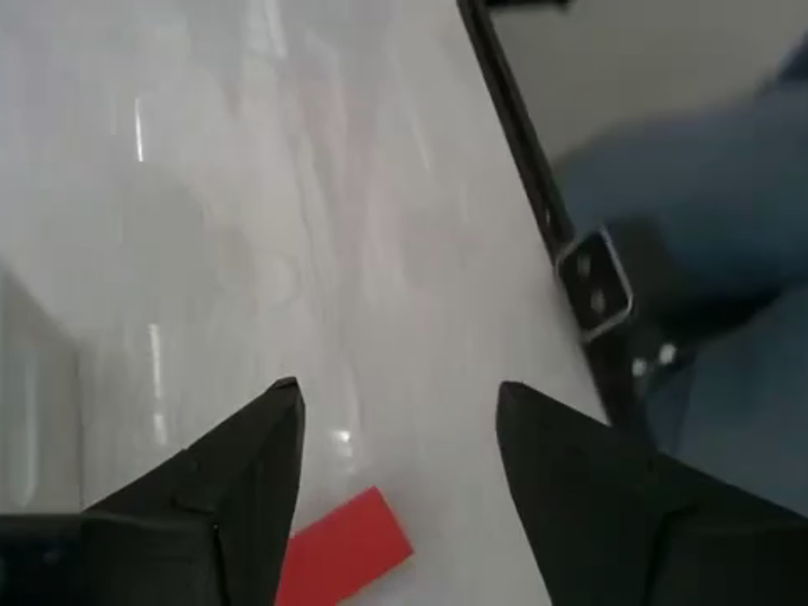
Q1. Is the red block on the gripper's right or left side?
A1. left

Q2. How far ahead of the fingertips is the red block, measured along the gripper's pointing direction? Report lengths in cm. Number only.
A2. 7.4

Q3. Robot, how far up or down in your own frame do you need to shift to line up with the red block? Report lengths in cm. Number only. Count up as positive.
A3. -10.9

